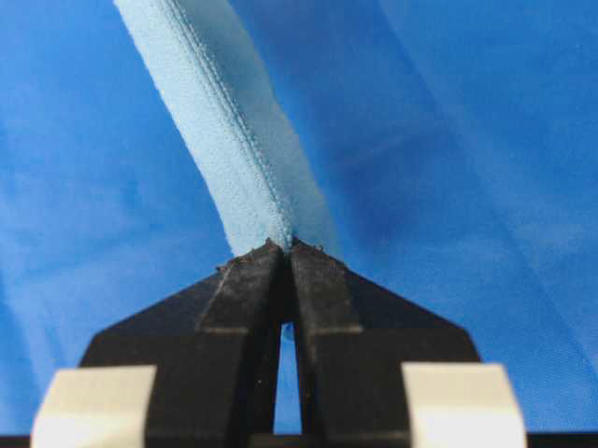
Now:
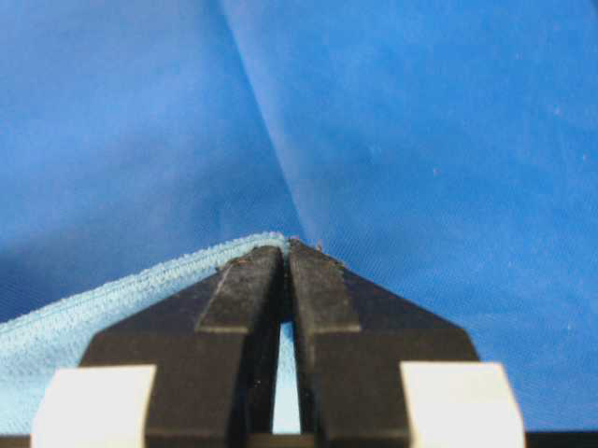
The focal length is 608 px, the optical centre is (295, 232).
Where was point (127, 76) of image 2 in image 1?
out of view
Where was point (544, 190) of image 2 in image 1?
out of view
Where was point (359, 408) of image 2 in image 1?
on the gripper
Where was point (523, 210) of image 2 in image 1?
out of view
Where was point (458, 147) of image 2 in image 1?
out of view
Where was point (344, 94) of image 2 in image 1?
out of view
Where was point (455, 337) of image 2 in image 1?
on the gripper
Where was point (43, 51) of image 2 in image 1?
out of view
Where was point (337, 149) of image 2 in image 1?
out of view
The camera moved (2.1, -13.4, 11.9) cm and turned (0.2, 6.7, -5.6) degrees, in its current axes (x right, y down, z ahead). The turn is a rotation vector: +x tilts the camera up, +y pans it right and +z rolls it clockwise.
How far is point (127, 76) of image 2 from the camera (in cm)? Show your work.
In image 1: out of view, so can't triangulate
Estimated depth ≈ 25.9 cm
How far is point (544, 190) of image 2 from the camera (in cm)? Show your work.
In image 1: out of view, so can't triangulate
Estimated depth ≈ 25.8 cm
